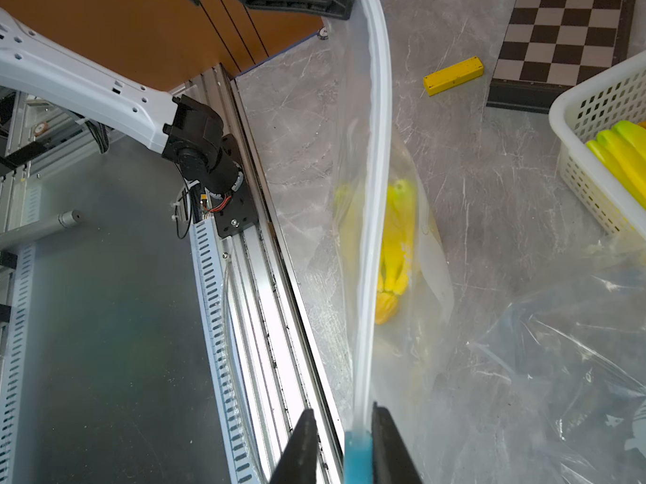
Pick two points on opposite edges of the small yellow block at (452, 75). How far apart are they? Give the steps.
True size ≈ 9.7 cm
Edge pixels: (424, 87), (482, 64)
Apparent size = √((482 - 424)² + (87 - 64)²) = 62 px
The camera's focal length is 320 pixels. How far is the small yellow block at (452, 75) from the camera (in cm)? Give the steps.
Distance from the camera = focal length · true size / apparent size = 320 · 9.7 / 62 = 50.1 cm
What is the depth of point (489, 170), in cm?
46.0
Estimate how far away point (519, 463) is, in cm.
32.9
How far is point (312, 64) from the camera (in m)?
0.64
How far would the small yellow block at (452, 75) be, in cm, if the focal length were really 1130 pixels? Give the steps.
Distance from the camera = focal length · true size / apparent size = 1130 · 9.7 / 62 = 176.8 cm
